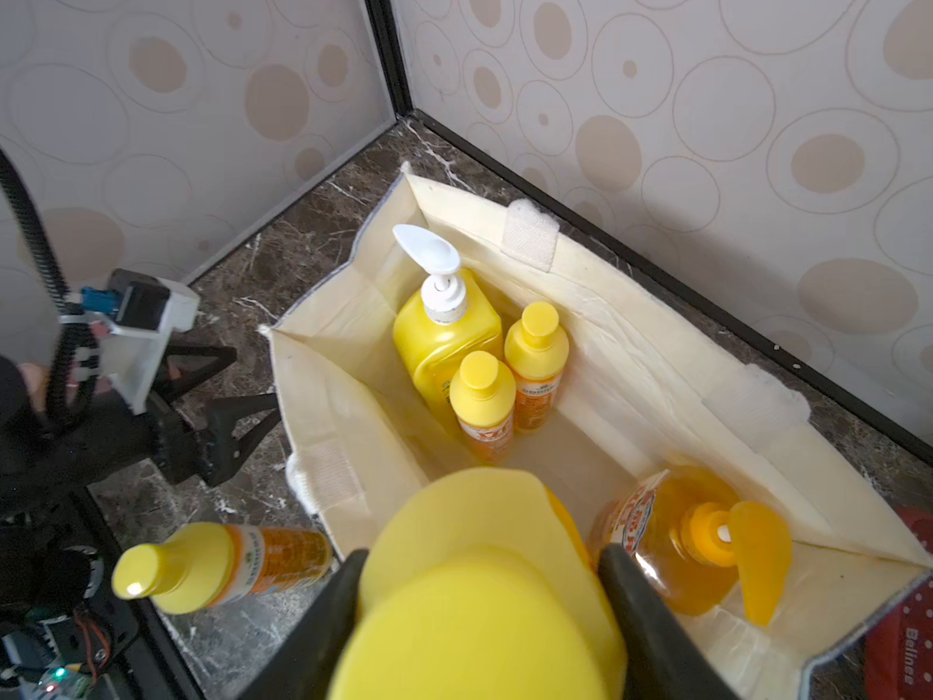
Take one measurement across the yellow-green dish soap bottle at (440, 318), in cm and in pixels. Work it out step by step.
Actual span ≈ 8.9 cm
Edges: (396, 347), (482, 291)
Span in the image = √((482 - 396)² + (347 - 291)²) = 103 px
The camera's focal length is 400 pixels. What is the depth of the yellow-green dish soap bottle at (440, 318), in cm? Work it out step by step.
Distance = focal length × actual span / span in the image = 400 × 8.9 / 103 = 34.6 cm
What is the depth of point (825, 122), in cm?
36.3
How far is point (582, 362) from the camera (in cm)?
35.8
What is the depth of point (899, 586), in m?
0.175
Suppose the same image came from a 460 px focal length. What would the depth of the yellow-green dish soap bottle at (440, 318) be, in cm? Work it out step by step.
Distance = focal length × actual span / span in the image = 460 × 8.9 / 103 = 39.7 cm
